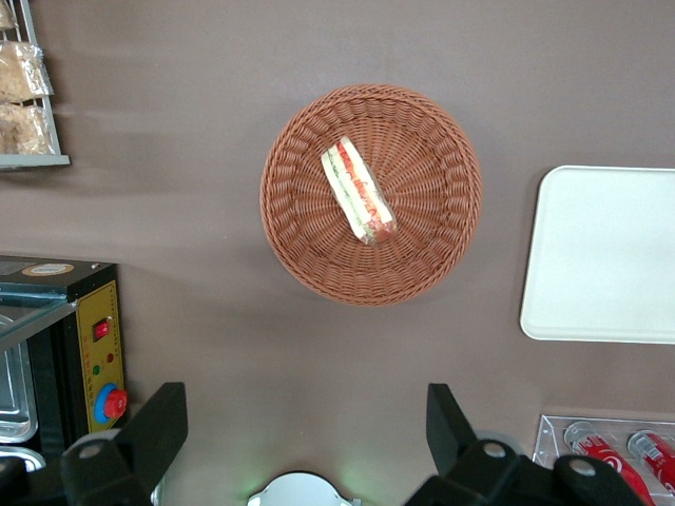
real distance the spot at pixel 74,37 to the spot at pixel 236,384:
55.8 cm
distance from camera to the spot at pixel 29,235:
62.4 cm
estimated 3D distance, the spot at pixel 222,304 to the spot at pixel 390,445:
37.3 cm
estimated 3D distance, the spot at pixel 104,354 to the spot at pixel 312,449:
37.0 cm
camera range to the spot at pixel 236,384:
67.8 cm
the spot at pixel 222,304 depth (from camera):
64.4 cm
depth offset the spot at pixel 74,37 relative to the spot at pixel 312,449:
-15.3 cm
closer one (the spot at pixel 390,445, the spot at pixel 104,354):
the spot at pixel 104,354
